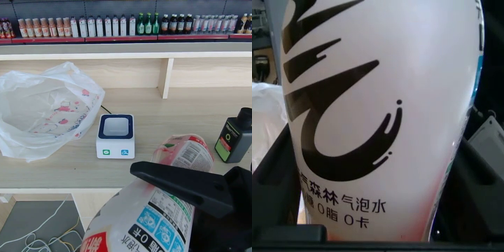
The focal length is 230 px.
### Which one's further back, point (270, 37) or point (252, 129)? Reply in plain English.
Seen from the camera, of point (270, 37) and point (252, 129) the further one is point (270, 37).

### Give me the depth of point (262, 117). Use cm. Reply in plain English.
The z-distance from the camera to point (262, 117) is 58.2 centimetres.

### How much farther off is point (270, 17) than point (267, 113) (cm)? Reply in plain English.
The extra depth of point (270, 17) over point (267, 113) is 26.8 centimetres.

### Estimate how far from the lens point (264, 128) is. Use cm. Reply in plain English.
Along the camera's viewing axis, point (264, 128) is 58.9 centimetres out.

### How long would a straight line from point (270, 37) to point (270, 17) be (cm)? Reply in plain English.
From point (270, 37) to point (270, 17) it is 8.4 centimetres.

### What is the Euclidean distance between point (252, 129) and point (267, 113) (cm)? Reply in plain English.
The straight-line distance between point (252, 129) and point (267, 113) is 6.3 centimetres.

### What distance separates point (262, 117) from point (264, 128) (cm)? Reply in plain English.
The straight-line distance between point (262, 117) and point (264, 128) is 3.1 centimetres.

